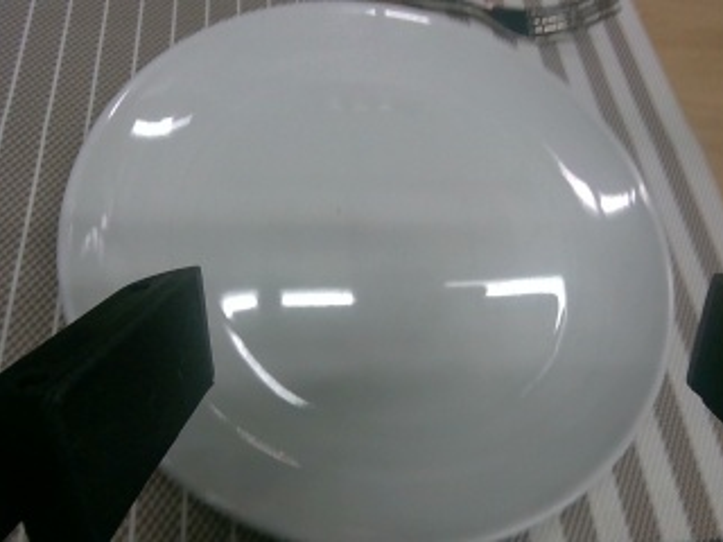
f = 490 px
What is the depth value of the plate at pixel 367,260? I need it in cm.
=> 17.2
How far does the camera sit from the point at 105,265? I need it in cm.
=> 14.9
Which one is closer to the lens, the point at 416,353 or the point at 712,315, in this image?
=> point at 712,315
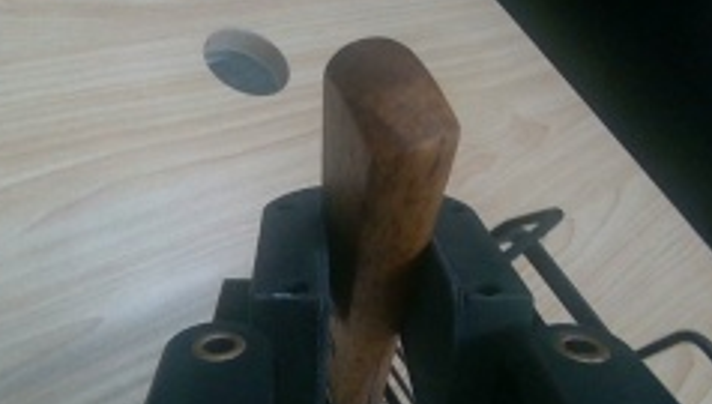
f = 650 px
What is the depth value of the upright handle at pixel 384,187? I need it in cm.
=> 7.9
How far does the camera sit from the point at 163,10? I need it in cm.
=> 35.1
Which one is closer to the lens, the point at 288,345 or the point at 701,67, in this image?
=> point at 288,345
